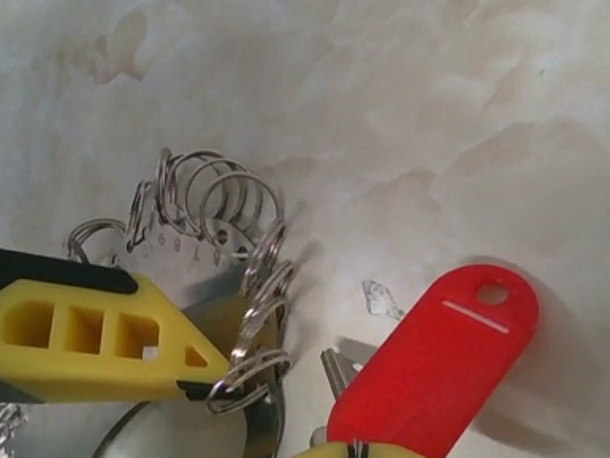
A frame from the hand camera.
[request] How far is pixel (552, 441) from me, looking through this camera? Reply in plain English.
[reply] Relative to the camera, pixel (552, 441) sits at a depth of 108mm.
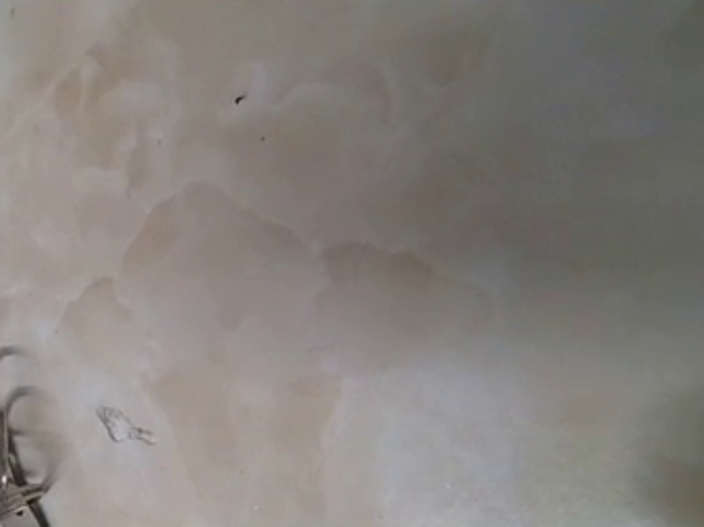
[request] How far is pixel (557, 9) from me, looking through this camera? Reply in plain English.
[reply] Relative to the camera, pixel (557, 9) sits at a depth of 105mm.
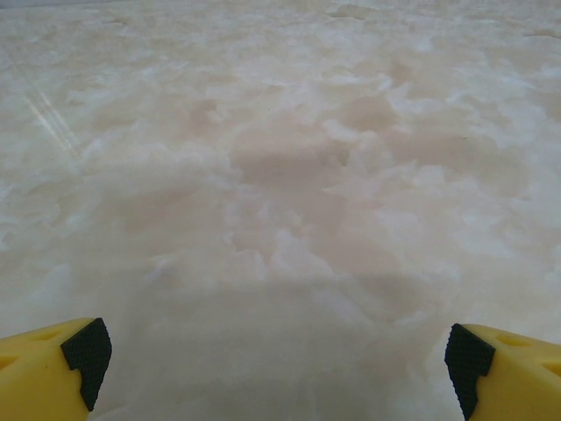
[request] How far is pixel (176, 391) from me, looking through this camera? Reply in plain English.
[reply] Relative to the camera, pixel (176, 391) sits at a depth of 134mm.
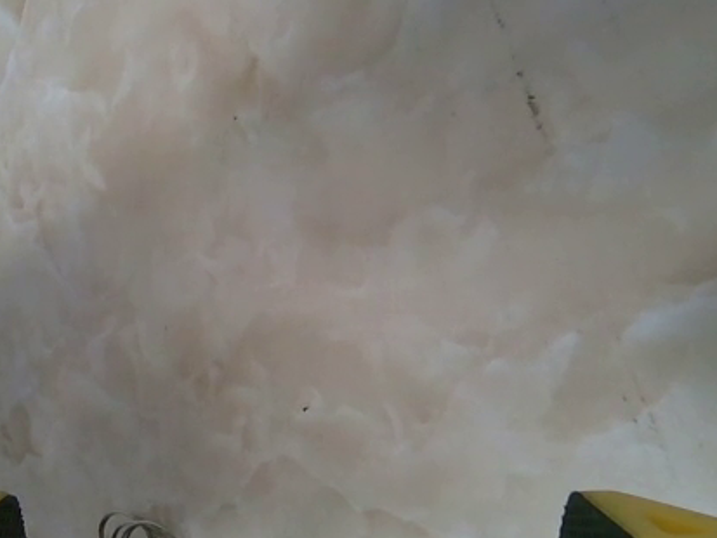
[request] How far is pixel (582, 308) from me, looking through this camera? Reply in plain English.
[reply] Relative to the camera, pixel (582, 308) sits at a depth of 129mm.
